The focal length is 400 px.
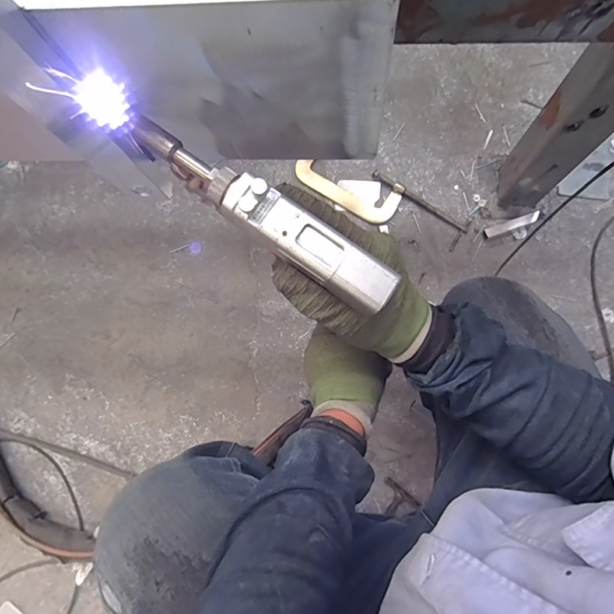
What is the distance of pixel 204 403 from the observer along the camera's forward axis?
2.677 ft

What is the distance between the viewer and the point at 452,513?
325 millimetres

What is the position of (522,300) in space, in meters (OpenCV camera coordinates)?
(0.258, -0.008, 0.470)

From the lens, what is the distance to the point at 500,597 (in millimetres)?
212

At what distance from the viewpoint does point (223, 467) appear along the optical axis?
0.390m

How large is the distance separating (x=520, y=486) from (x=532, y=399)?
0.113 meters

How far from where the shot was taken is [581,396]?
333 mm

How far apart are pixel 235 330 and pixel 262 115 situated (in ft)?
1.945

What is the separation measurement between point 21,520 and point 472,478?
83.5 centimetres

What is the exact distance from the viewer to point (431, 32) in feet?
1.378

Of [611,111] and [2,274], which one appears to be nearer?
[611,111]

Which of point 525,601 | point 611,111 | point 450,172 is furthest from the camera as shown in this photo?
point 450,172

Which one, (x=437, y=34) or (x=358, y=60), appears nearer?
(x=358, y=60)

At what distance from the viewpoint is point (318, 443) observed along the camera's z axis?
339mm

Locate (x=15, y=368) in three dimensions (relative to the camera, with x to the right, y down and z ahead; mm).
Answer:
(-630, 132, 868)

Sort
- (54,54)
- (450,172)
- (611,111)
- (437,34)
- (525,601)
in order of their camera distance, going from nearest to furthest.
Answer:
(525,601) < (54,54) < (437,34) < (611,111) < (450,172)

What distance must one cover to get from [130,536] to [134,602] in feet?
0.144

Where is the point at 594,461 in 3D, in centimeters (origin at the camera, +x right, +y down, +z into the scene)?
(23.7, 12.7, 32.6)

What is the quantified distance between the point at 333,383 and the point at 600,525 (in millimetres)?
223

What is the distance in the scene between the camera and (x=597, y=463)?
0.325 metres

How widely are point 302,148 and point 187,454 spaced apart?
302 millimetres

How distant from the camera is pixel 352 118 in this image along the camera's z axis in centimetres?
28.4

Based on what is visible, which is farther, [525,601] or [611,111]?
[611,111]
